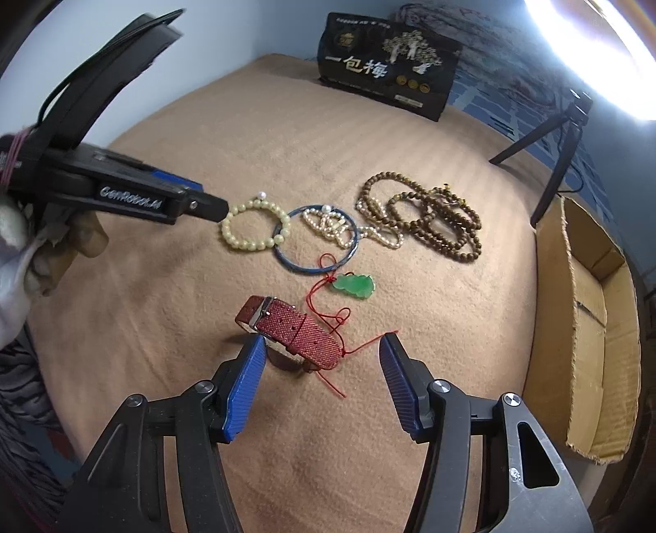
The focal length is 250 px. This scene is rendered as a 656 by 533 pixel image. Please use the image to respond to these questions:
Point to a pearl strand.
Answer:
[328,226]

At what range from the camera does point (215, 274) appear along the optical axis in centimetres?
18.7

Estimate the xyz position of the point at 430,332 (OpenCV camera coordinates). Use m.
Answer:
(0.078, 0.043, 0.168)

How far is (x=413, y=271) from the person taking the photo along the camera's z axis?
19.2cm

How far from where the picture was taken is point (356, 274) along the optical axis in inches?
7.45

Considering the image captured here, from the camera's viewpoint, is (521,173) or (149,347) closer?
(149,347)

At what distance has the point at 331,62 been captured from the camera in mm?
325

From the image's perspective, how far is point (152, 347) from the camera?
0.514ft

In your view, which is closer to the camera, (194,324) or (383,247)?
(194,324)

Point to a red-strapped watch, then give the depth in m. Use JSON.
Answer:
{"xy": [295, 328], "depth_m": 0.112}

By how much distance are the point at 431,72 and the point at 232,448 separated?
1.640 feet

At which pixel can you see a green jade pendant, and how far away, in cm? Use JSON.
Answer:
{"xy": [355, 285], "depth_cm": 18.2}

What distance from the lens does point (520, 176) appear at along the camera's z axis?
0.918 feet

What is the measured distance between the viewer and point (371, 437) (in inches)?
5.29

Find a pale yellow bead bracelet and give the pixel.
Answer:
[230,238]

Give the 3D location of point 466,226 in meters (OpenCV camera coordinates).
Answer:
(0.135, -0.043, 0.207)

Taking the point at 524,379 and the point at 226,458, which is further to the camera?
the point at 524,379

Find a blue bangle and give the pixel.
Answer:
[285, 260]

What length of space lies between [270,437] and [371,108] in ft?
1.401

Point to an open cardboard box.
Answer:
(586, 328)

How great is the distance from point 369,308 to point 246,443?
12.7 cm

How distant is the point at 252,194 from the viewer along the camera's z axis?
0.749ft

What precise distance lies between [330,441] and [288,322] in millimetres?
89
